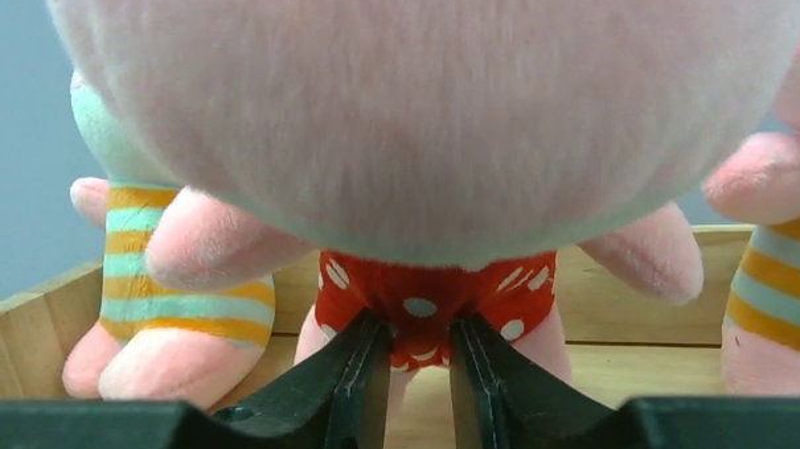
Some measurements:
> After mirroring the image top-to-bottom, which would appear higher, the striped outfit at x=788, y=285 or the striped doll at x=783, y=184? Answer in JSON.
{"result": "the striped outfit"}
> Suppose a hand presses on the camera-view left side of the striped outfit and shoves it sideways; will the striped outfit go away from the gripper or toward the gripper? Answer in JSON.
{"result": "away from the gripper"}
